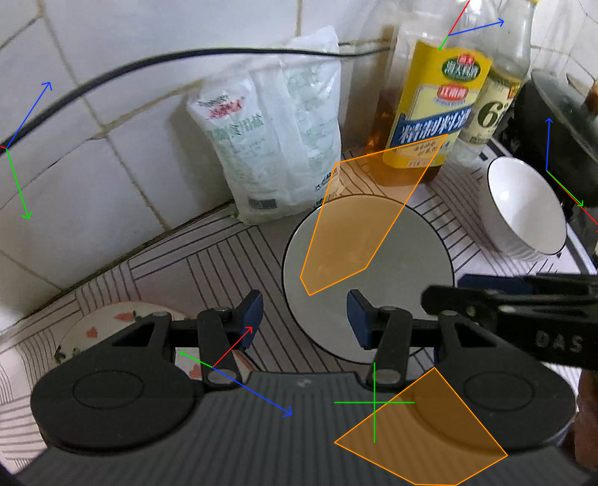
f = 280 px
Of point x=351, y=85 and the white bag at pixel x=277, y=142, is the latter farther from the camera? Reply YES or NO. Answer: NO
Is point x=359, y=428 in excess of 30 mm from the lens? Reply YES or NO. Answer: YES
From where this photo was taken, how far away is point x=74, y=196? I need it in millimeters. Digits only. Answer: 155
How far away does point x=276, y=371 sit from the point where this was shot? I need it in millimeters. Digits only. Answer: 192
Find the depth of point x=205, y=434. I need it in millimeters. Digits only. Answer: 42
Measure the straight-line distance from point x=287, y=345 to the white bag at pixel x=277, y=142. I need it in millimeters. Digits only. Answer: 150
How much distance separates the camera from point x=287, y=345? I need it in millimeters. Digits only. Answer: 201
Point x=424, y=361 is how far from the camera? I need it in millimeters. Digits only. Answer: 190
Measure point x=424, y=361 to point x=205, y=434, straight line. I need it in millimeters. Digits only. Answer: 197
